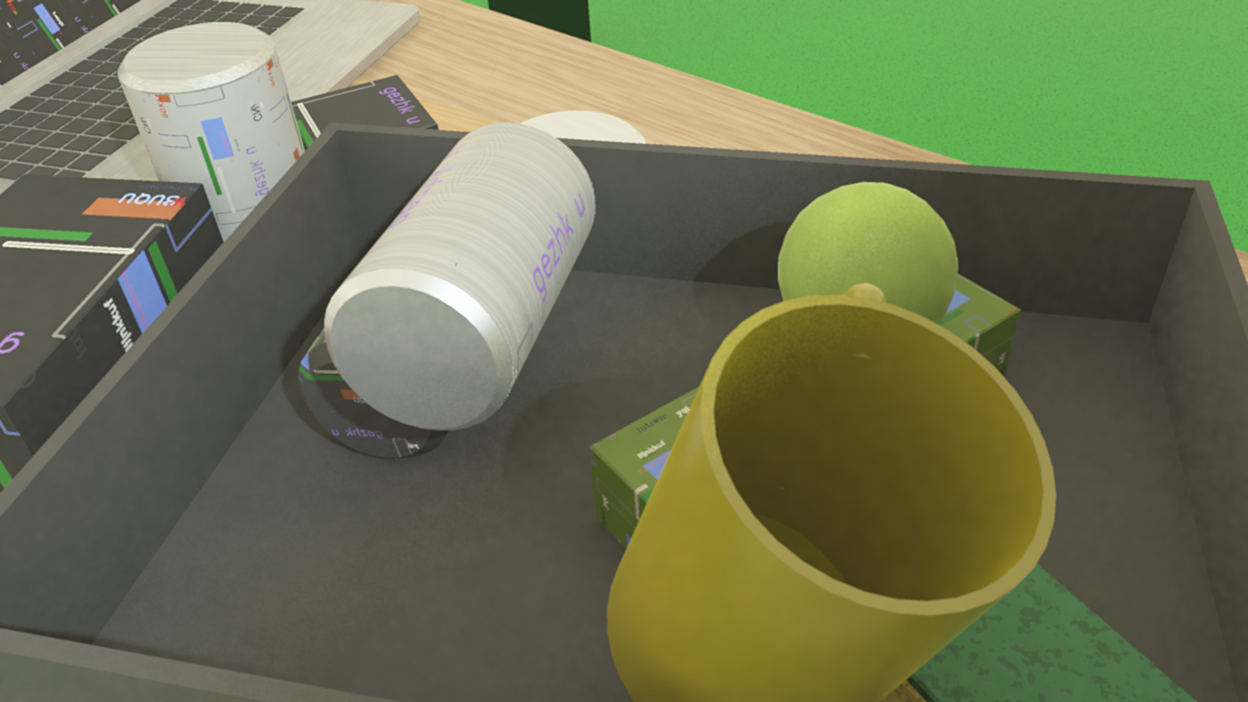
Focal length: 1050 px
> From this vantage point, how far off is the mug located at (844, 489)?
about 316 millimetres
> What's the additional depth of the box located at (84, 289) compared with point (1168, 591)?
about 71 millimetres
> Where along the depth axis is the can located at (214, 113), counting from the camera?
about 493 millimetres
> Camera distance of point (154, 263)?
about 472 millimetres
> From where this photo was taken, how far away is point (1188, 329)?
about 425 millimetres
> Is point (706, 202) set back farther from the camera than point (905, 295)?
yes
> Point (1069, 335) or point (1054, 159): which one is nearer the camera?
point (1069, 335)
